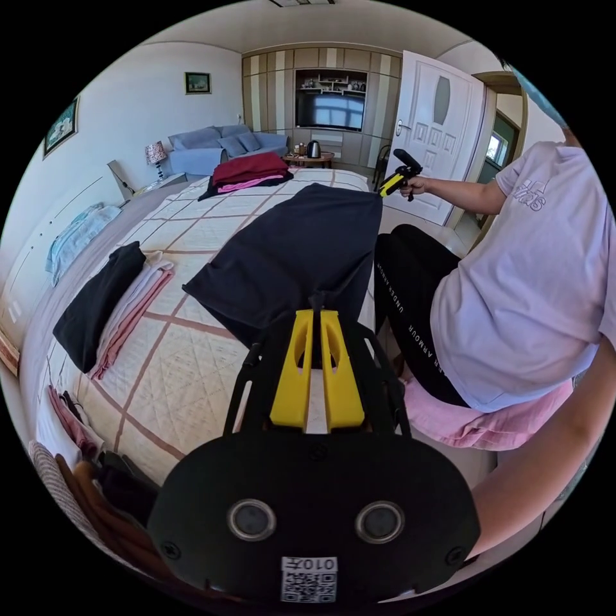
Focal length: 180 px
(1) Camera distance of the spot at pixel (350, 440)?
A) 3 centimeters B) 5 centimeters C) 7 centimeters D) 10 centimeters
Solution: B) 5 centimeters
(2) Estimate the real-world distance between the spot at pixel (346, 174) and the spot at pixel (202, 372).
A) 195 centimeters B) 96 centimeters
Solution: B) 96 centimeters
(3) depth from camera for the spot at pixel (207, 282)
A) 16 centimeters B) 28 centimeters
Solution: B) 28 centimeters
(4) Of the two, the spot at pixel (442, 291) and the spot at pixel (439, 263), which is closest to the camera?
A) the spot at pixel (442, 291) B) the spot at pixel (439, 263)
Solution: A) the spot at pixel (442, 291)
